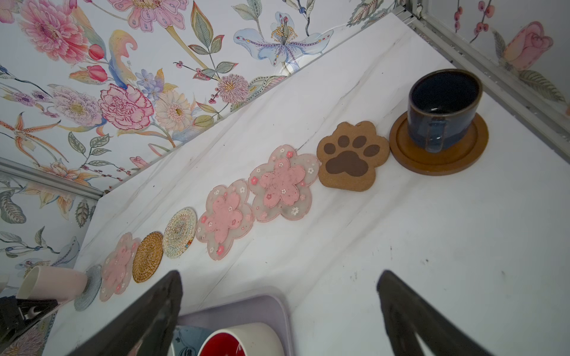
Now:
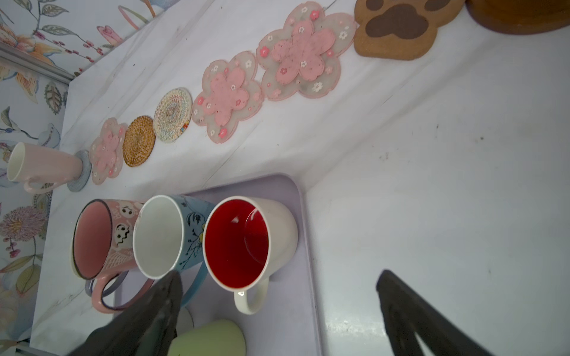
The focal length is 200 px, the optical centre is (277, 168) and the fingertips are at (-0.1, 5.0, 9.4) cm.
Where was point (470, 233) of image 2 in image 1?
out of view
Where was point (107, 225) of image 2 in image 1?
out of view
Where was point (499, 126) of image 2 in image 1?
[438, 250]
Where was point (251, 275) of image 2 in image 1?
out of view
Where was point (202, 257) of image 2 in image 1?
out of view
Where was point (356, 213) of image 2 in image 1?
[337, 337]
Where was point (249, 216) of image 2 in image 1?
[235, 352]
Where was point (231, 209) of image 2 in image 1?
[219, 344]
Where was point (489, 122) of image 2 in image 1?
[431, 246]
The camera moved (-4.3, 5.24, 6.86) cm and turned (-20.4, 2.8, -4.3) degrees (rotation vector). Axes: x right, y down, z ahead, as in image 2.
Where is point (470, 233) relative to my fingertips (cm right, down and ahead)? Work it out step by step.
Match in image 1: out of view, so can't triangulate
Depth by eye ≈ 18.8 cm
Right of the camera ≈ 18.2 cm
Down from the camera ≈ 5.8 cm
Offset = (right, down, depth) − fingertips = (18.2, 5.8, 18.8) − (-0.1, 5.0, 9.4) = (18.3, 0.8, 9.4) cm
If I closed now, would that point be between the fingertips? no
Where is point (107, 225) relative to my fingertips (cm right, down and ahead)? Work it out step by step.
Match in image 1: out of view, so can't triangulate
Depth by eye ≈ 24.3 cm
Right of the camera ≈ -20.7 cm
Down from the camera ≈ 6.6 cm
Offset = (right, down, depth) − fingertips = (-20.7, 6.6, 24.3) − (-0.1, 5.0, 9.4) = (-20.6, 1.6, 14.9) cm
If I closed now, would that point be between the fingertips? no
